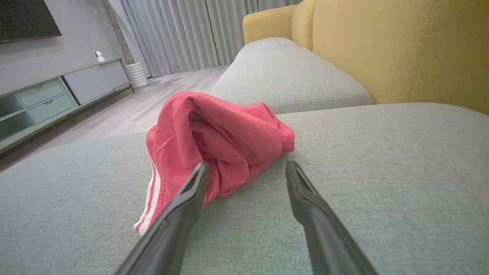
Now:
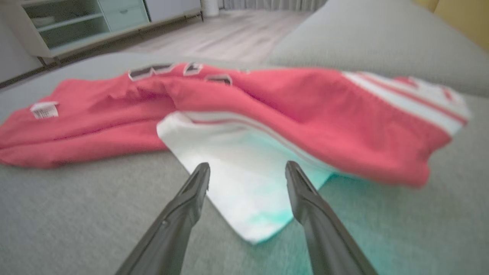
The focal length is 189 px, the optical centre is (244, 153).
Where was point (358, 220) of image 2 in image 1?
[244, 215]
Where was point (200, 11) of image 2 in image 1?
[129, 84]
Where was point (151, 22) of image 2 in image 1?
[80, 105]
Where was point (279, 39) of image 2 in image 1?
[207, 93]
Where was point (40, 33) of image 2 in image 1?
out of view
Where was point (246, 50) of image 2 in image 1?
hidden
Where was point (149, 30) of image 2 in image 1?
[79, 112]
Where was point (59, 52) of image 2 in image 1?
out of view
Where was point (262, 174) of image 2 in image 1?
hidden
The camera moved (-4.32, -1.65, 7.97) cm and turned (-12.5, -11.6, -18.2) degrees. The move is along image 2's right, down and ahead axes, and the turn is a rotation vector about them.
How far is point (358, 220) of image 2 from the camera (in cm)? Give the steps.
Same point in image 1: (244, 215)
Lens distortion: small
Without the rotation = (244, 215) rotated by (12.5, 11.6, 18.2) degrees = (269, 176)
Shift in x = 269 − 358 = -89 px
Pixels from centre = 269 − 244 = 25 px
Depth = (focal length × move right − pixels from centre × move ahead) ÷ shift = (189 × (-4.32) − 25 × 7.97) ÷ (-89) = (-816.48 − 199.25) ÷ (-89) = -1015.73 ÷ (-89) = 11.4 cm
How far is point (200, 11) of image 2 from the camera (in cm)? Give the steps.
Same point in image 1: (129, 84)
Lens distortion: small
Without the rotation = (129, 84) rotated by (12.5, 11.6, 18.2) degrees = (199, 12)
Shift in x = 199 − 200 = -1 px, too small to triangulate
Estimated depth ≈ 254.5 cm
